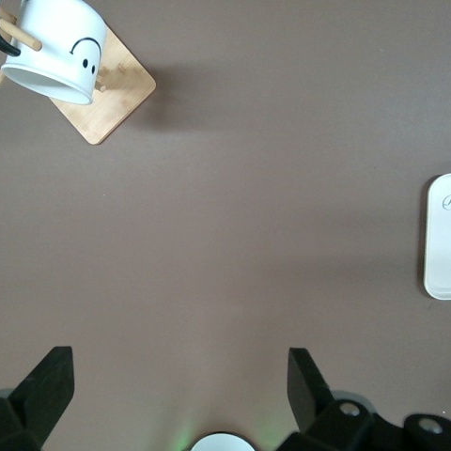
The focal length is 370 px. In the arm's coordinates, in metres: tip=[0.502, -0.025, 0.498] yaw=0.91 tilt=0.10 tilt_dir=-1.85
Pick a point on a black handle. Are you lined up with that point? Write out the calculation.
Black handle: pixel (16, 51)
Spot straight below the gripper: (225, 228)
Offset right in the picture ≈ -0.179 m
Offset up in the picture ≈ 0.206 m
Picture right, in the arm's axes = (cos(yaw), sin(yaw)) = (cos(0.91), sin(0.91)) = (0.614, 0.790)
Picture up, in the arm's axes = (-sin(yaw), cos(yaw)) = (-0.790, 0.614)
Move = offset right · picture right + offset up · picture up = -0.179 · (0.614, 0.790) + 0.206 · (-0.790, 0.614) = (-0.273, -0.015) m
Goal = tip + move = (0.502, -0.025) + (-0.273, -0.015) = (0.229, -0.040) m
Length of the move = √((-0.273)² + (-0.015)²) = 0.273 m
Lined up (within 0.02 m)? 0.273 ≥ 0.02, so no
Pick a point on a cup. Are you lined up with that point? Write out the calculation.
Cup: pixel (62, 70)
Spot straight below the gripper: (225, 228)
Offset right in the picture ≈ -0.144 m
Offset up in the picture ≈ 0.191 m
Picture right, in the arm's axes = (cos(yaw), sin(yaw)) = (cos(0.91), sin(0.91)) = (0.614, 0.790)
Picture up, in the arm's axes = (-sin(yaw), cos(yaw)) = (-0.790, 0.614)
Move = offset right · picture right + offset up · picture up = -0.144 · (0.614, 0.790) + 0.191 · (-0.790, 0.614) = (-0.239, 0.004) m
Goal = tip + move = (0.502, -0.025) + (-0.239, 0.004) = (0.263, -0.021) m
Length of the move = √((-0.239)² + 0.004²) = 0.239 m
Lined up (within 0.02 m)? 0.239 ≥ 0.02, so no
